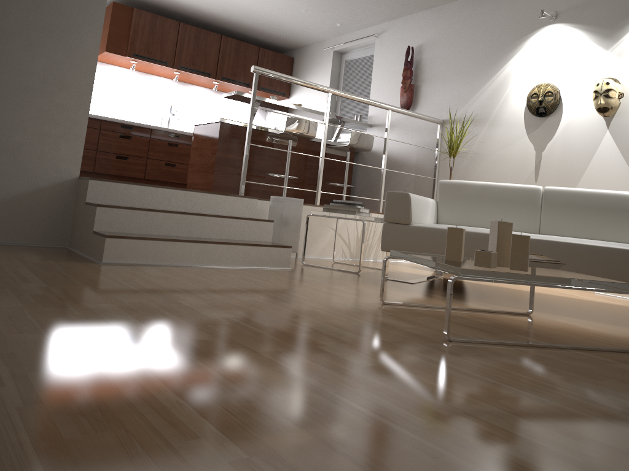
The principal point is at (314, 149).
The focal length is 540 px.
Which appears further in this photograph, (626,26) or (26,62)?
(626,26)

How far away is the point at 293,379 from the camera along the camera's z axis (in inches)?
48.8

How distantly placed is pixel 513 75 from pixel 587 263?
2576 millimetres

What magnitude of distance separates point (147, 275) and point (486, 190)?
2.41 m

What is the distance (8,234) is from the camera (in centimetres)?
322

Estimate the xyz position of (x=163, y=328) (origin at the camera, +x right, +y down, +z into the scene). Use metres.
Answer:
(-0.45, 0.53, 1.59)

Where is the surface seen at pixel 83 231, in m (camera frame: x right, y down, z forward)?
(-1.37, 0.49, 3.19)

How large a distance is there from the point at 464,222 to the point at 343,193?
2248 millimetres

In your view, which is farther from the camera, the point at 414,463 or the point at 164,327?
the point at 164,327

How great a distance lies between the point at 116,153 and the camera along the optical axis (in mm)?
6528

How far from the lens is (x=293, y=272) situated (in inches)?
132

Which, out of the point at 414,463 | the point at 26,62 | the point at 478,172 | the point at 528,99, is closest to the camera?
the point at 414,463

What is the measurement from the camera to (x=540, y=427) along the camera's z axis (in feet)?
3.62

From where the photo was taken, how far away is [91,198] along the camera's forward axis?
129 inches

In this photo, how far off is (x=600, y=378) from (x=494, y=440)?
2.46 feet

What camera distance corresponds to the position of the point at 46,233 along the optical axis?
11.0ft

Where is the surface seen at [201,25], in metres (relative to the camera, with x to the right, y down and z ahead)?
(-1.58, -1.74, 7.52)

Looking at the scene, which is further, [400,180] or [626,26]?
[400,180]

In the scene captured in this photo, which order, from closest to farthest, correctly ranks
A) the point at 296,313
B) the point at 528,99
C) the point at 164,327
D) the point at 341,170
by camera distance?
the point at 164,327
the point at 296,313
the point at 528,99
the point at 341,170

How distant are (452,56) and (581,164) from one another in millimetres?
1841

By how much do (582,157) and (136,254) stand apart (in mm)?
3555

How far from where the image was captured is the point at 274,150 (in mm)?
5902

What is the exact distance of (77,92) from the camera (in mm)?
3480
